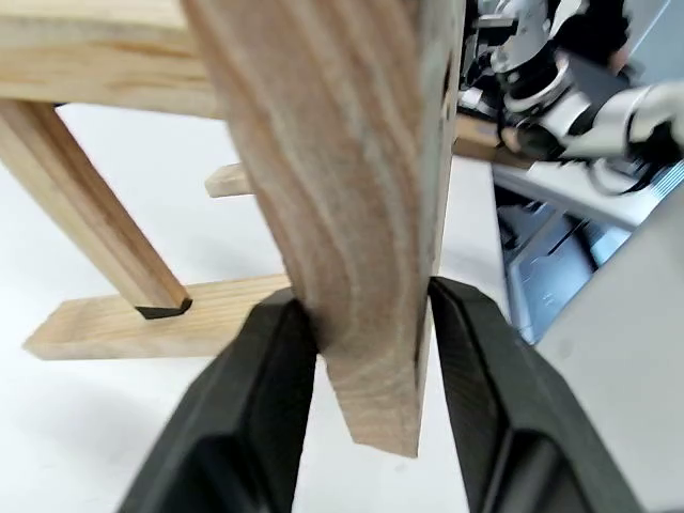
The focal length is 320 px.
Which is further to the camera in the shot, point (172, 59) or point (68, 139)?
point (68, 139)

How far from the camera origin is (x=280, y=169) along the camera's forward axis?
6.0 cm

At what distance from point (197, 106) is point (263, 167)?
25 mm

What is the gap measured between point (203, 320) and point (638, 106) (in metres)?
0.425

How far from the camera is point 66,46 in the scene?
0.207 ft

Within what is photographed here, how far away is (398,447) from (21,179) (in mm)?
153

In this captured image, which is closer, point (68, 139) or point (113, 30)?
point (113, 30)

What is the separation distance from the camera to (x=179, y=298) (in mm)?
134

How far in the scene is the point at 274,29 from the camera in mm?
45

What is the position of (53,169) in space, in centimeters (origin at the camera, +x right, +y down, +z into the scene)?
(-8.3, -2.8, 8.8)

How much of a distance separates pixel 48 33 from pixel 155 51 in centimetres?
2.2

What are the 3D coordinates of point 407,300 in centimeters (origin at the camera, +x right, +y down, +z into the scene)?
(1.2, 0.6, 7.5)

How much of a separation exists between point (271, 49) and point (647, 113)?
0.411 meters

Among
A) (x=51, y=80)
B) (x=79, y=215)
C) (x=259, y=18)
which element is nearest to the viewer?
(x=259, y=18)

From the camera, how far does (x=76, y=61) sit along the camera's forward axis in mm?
65

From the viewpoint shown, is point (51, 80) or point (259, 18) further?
point (51, 80)

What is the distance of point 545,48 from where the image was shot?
34.8cm

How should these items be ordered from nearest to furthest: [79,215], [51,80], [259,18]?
1. [259,18]
2. [51,80]
3. [79,215]

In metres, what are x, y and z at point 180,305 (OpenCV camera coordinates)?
(-0.074, 0.013, 0.135)

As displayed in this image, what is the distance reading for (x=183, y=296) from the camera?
5.36 inches

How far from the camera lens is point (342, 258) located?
0.069 m

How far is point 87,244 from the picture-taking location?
0.352 ft
